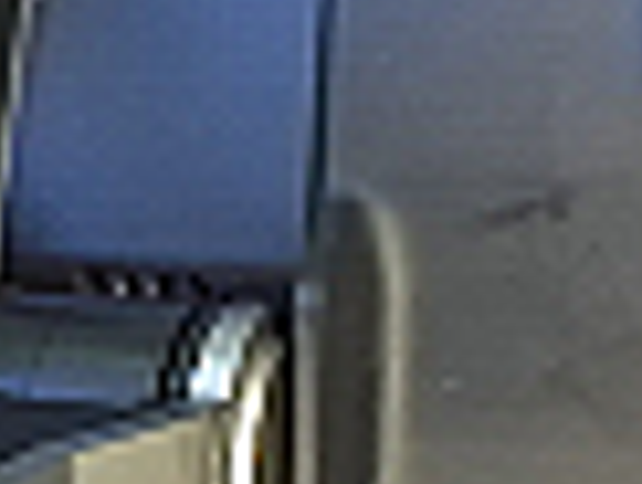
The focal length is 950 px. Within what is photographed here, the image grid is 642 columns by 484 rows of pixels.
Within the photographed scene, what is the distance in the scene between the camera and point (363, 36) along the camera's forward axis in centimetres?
42.6

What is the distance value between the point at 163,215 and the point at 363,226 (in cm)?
11.2

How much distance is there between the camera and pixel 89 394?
0.342 metres

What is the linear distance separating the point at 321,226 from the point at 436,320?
6.0 cm

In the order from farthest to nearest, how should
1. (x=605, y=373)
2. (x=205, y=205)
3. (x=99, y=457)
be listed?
(x=205, y=205) → (x=605, y=373) → (x=99, y=457)

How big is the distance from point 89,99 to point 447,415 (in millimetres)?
242

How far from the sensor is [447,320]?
400 mm

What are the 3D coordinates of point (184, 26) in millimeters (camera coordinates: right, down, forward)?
(-70, -111, 485)

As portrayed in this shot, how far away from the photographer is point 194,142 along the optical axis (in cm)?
47.0

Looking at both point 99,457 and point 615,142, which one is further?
point 615,142

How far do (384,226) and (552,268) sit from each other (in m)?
0.067

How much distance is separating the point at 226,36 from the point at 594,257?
20.4cm

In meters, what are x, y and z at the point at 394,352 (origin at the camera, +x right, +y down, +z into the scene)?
(0.029, 0.045, 0.399)

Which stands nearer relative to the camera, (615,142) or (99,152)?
(615,142)

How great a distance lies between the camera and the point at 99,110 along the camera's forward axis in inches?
19.13

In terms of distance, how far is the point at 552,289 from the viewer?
15.60 inches

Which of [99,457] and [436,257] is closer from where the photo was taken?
[99,457]

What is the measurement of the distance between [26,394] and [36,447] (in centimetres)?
9.5

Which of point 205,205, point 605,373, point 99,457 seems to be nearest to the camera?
point 99,457

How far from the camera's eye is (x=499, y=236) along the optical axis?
0.402 m

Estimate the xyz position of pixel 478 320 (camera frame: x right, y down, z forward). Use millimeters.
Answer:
(61, 32, 398)

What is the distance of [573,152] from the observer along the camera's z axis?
15.83 inches

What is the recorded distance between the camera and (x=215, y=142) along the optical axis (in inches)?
18.36
